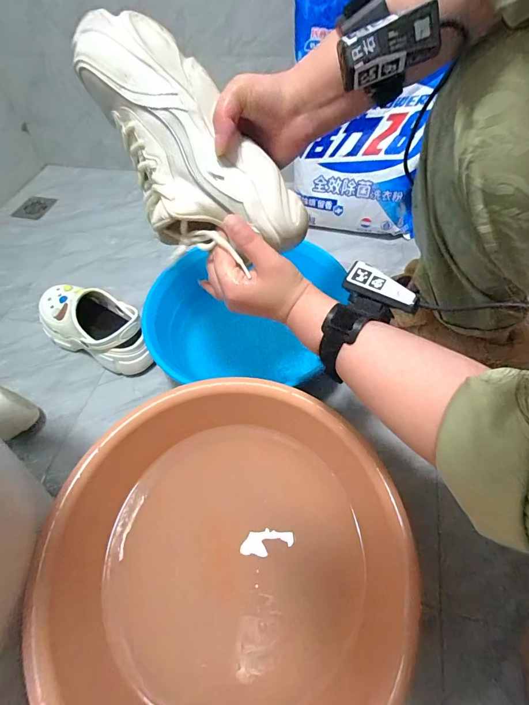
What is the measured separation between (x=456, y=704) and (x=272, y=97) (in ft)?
2.293

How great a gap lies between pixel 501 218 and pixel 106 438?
0.495 metres

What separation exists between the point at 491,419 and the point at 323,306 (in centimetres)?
15.8

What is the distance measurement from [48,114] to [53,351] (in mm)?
773

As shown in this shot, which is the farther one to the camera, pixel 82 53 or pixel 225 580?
pixel 225 580

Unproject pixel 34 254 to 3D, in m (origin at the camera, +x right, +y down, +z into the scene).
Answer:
(-0.599, -0.256, 0.871)

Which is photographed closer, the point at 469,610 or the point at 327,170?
the point at 469,610

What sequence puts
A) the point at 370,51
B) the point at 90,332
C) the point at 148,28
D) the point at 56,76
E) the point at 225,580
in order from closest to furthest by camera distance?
the point at 370,51
the point at 148,28
the point at 225,580
the point at 90,332
the point at 56,76

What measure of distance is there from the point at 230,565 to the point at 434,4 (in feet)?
2.159

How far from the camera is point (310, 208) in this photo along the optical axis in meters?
0.790

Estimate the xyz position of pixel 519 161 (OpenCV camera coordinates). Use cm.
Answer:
(21.5, -16.1, 28.1)

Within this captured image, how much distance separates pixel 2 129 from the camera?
965 mm

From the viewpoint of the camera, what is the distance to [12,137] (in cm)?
99.1

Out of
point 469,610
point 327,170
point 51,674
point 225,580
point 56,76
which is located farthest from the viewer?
point 56,76

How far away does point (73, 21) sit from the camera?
0.724m

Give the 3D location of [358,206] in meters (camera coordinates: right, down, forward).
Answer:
(0.212, -0.330, 0.755)

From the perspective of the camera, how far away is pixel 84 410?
602mm

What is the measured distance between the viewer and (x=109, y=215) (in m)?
0.944

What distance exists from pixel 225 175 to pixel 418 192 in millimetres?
267

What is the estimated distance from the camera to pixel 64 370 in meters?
0.655

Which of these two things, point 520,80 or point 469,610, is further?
point 469,610

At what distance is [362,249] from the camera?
0.779m

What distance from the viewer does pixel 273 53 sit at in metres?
0.711
